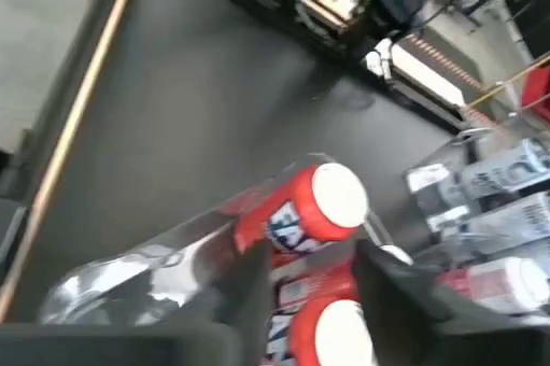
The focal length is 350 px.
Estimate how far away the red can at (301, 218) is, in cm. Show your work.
Real span ≈ 5.5 cm
Edges: (279, 188), (322, 246)
Apparent span = sqrt((322 - 279)^2 + (246 - 188)^2) = 72 px
Depth = focal length * real span / apparent span = 350 * 5.5 / 72 = 26.7 cm
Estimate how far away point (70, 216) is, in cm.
27.3
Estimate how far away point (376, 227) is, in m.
0.484
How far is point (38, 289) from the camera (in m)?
0.243
